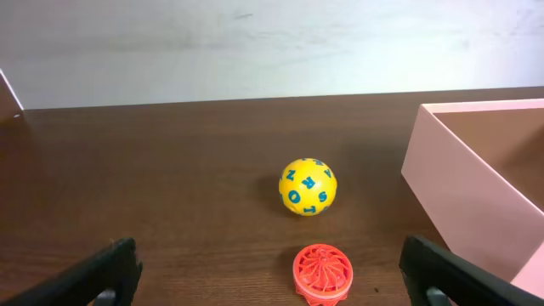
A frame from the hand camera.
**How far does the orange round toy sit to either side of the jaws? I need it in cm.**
right: 4.4 cm

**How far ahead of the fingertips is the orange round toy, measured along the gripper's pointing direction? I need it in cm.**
10.0 cm

